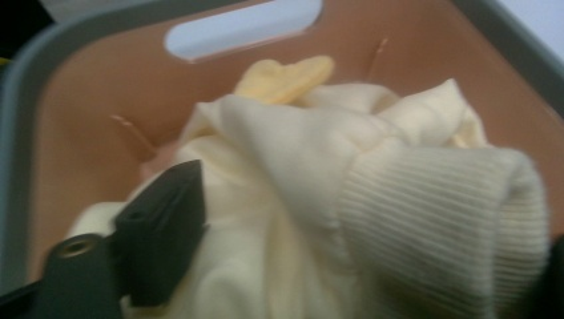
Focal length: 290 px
Would you say the spot at pixel column 483, row 80 is behind the spot at pixel column 550, row 108, depth-wise, from the camera's view? Reply YES or NO. Answer: YES
How far into the scene is the spot at pixel column 452, row 45, counting from the camera in millimeters? Number only. Answer: 141
what is distance of the spot at pixel column 450, row 36 to the camera
In millimeters, please. Number only. Answer: 141
Q: distance between the spot at pixel column 524, row 83 and the spot at pixel column 450, row 36 in millimeters? Number only. Answer: 42
ok so the spot at pixel column 413, row 63 and the spot at pixel column 538, row 80, which one is further away from the camera in this shot Answer: spot at pixel column 413, row 63
what is distance between the spot at pixel column 483, row 80 and the spot at pixel column 550, row 108
In millimeters, please. Number only. Answer: 30
